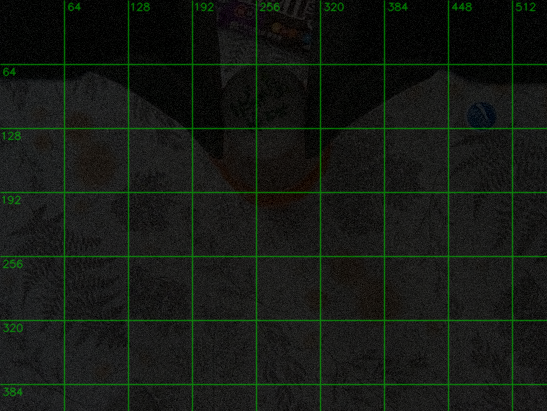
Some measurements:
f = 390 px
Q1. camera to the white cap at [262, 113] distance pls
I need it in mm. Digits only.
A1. 125

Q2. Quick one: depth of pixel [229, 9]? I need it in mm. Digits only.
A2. 343

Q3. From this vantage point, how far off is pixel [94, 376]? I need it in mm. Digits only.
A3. 354

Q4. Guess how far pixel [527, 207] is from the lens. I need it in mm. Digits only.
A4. 343

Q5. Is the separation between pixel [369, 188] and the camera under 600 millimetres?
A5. yes

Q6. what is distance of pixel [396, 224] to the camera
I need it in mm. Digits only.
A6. 347

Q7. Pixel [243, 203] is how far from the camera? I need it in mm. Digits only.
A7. 352

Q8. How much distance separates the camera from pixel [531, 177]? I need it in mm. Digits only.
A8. 344

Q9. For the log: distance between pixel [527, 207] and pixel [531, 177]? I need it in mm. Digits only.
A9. 26

